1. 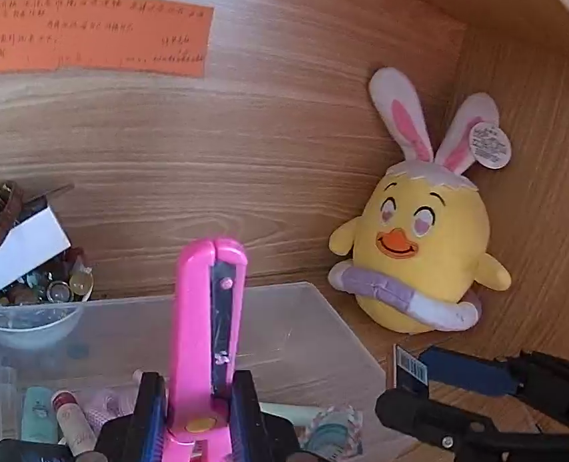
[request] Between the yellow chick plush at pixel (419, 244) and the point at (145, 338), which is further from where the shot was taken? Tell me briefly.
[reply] It would be the yellow chick plush at pixel (419, 244).
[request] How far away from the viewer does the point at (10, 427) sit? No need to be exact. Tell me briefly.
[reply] That's 20 cm.
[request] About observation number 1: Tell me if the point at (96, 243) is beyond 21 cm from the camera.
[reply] yep
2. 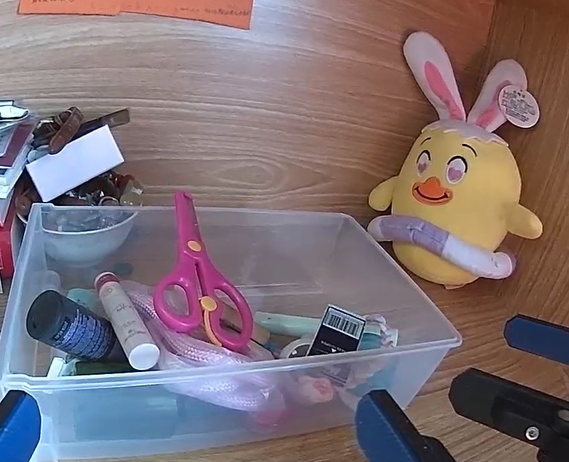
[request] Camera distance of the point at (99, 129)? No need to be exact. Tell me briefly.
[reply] The camera is 29 cm from the point at (99, 129).
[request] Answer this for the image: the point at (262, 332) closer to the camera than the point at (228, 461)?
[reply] nope
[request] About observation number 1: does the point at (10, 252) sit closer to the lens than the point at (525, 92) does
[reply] yep
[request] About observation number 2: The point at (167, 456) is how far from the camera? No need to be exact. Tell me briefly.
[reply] Around 20 cm.
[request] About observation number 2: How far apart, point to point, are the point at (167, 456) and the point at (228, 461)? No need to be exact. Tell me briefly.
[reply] Around 4 cm, point to point.
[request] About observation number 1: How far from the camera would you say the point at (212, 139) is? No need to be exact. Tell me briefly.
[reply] 36 cm or so.
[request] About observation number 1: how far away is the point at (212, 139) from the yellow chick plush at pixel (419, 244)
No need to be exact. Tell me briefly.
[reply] That's roughly 22 cm.
